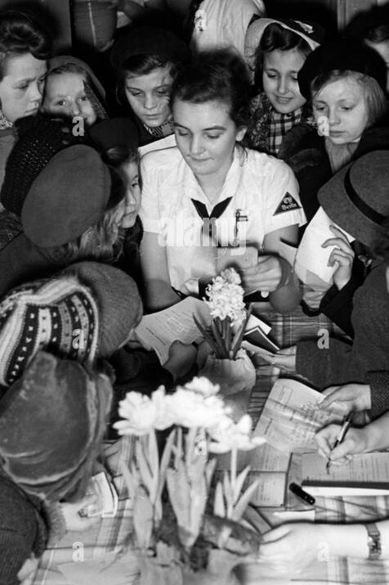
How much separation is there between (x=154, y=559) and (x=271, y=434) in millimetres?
785

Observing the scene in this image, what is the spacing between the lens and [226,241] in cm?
351

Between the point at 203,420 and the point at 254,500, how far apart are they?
1.66 ft

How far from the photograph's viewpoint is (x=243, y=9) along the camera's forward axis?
191 inches

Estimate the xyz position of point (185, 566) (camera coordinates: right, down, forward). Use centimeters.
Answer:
(-1, 41, 170)

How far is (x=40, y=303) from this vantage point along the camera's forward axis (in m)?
2.13

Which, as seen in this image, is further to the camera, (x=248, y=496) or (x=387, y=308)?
(x=387, y=308)

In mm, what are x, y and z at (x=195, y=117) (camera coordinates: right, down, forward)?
(4, -519, 3368)

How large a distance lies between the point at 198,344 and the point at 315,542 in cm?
90

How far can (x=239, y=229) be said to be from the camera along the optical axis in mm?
3506

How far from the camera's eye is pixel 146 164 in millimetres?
3633

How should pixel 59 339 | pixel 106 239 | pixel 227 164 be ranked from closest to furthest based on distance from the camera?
pixel 59 339 < pixel 106 239 < pixel 227 164

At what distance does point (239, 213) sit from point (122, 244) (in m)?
0.65

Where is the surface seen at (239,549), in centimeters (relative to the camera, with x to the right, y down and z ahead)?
(7, 39, 173)

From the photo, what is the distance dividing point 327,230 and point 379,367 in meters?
0.55

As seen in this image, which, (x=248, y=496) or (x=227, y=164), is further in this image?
(x=227, y=164)

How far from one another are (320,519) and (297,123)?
2.31 metres

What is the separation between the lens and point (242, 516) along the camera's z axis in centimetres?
199

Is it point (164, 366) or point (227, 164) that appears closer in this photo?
point (164, 366)

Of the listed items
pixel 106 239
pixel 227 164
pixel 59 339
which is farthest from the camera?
pixel 227 164

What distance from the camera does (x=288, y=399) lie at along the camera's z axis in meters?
2.59

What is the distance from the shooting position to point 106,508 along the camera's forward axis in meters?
2.21

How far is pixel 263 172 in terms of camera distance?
3.52 m
